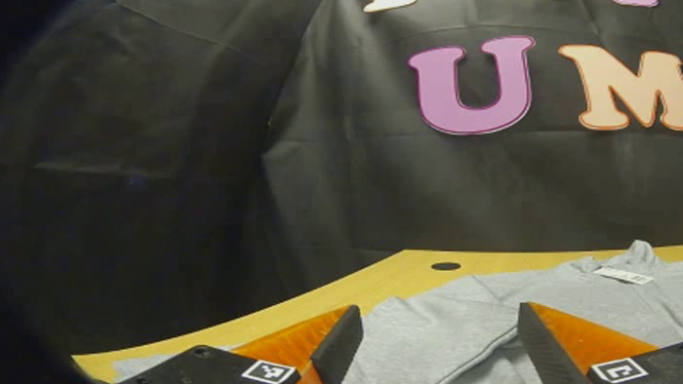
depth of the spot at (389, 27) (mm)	768
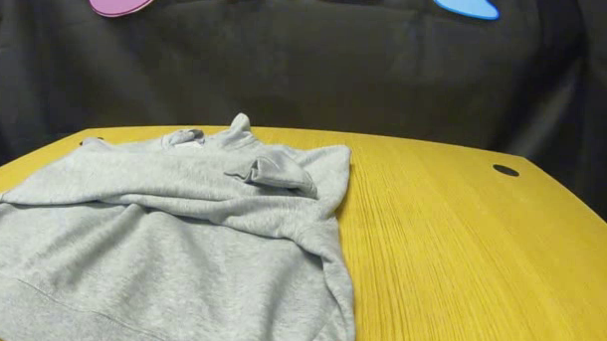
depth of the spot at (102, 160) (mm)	392
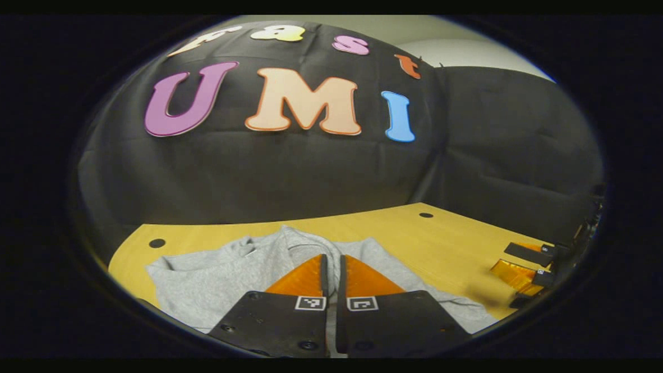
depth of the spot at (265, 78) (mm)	461
